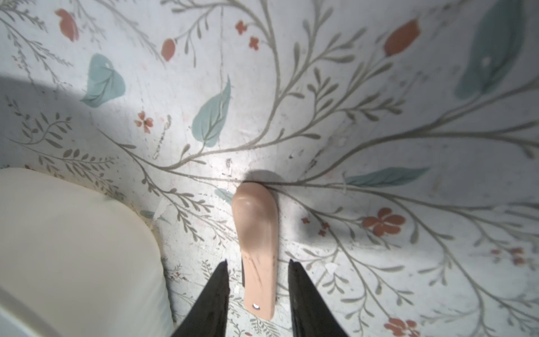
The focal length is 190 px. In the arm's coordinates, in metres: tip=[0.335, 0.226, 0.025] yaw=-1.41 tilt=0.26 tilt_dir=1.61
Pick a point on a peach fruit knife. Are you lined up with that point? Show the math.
Peach fruit knife: pixel (257, 250)
Where the gripper would land: (265, 261)
Gap right in the picture ≈ -0.004 m
Gap up in the picture ≈ 0.007 m
Picture right, in the arm's axes = (cos(yaw), sin(yaw)) = (cos(-1.41), sin(-1.41)) = (0.160, -0.987)
Picture up, in the arm's axes = (-sin(yaw), cos(yaw)) = (0.987, 0.160)
Move = gap right × picture right + gap up × picture up = -0.004 × (0.160, -0.987) + 0.007 × (0.987, 0.160) = (0.006, 0.005) m
Goal = tip + move = (0.335, 0.226) + (0.006, 0.005) = (0.341, 0.231) m
Distance to move = √(0.006² + 0.005²) = 0.008 m
Lined up (within 0.02 m)? 0.008 < 0.02, so yes
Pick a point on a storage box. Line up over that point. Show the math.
Storage box: pixel (72, 248)
Where the gripper would land: (265, 261)
Gap right in the picture ≈ -0.090 m
Gap up in the picture ≈ 0.012 m
Picture right, in the arm's axes = (cos(yaw), sin(yaw)) = (cos(-1.41), sin(-1.41)) = (0.160, -0.987)
Picture up, in the arm's axes = (-sin(yaw), cos(yaw)) = (0.987, 0.160)
Move = gap right × picture right + gap up × picture up = -0.090 × (0.160, -0.987) + 0.012 × (0.987, 0.160) = (-0.003, 0.091) m
Goal = tip + move = (0.335, 0.226) + (-0.003, 0.091) = (0.332, 0.317) m
Distance to move = √((-0.003)² + 0.091²) = 0.091 m
Lined up already (within 0.02 m)? 0.091 ≥ 0.02, so no
